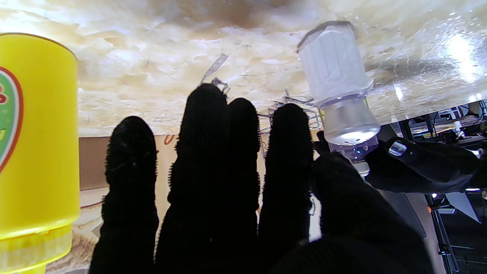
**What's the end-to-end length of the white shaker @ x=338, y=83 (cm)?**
9.8 centimetres

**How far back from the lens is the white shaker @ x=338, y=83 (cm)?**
15.2 centimetres

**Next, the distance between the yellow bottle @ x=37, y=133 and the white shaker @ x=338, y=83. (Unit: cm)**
19.6 centimetres

